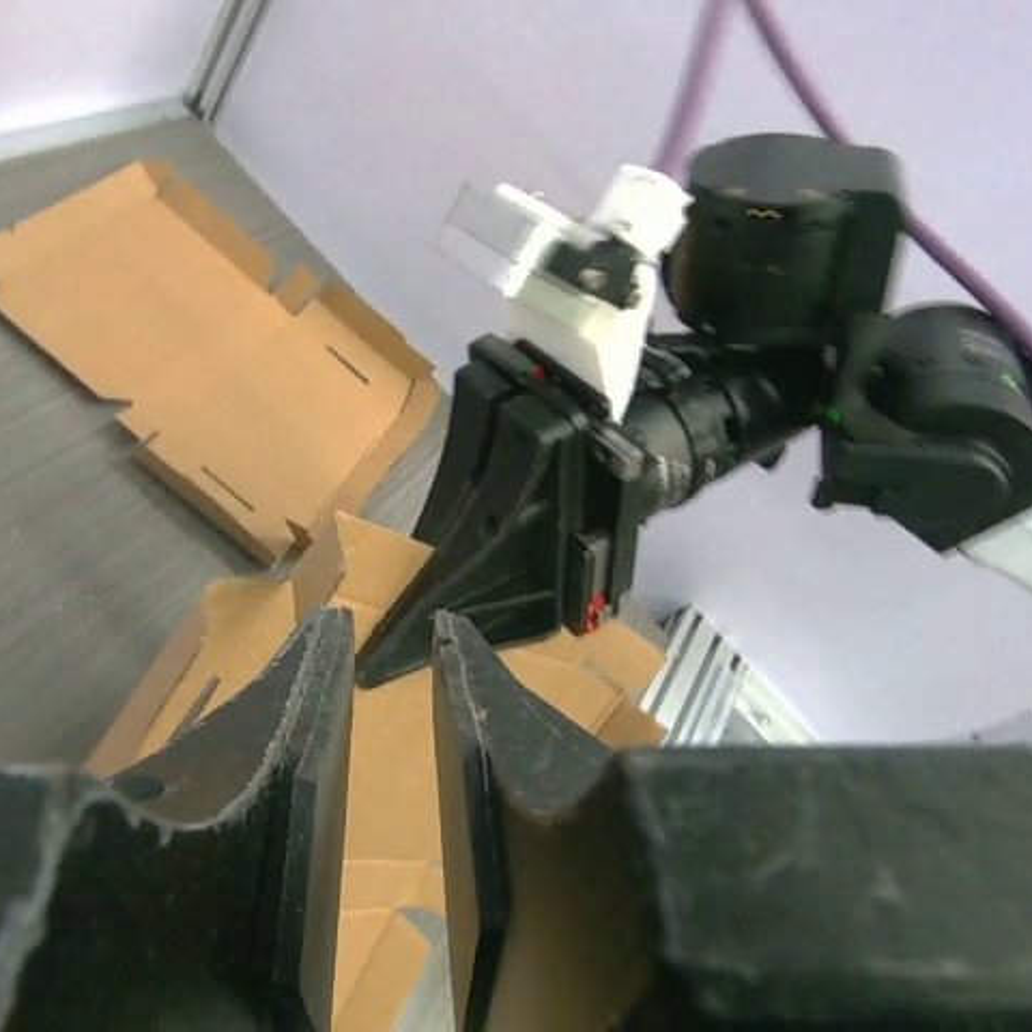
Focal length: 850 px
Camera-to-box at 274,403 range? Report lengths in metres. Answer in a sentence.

It's roughly 0.702 metres from the lens.

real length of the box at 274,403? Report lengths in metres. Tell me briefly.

around 0.338 metres

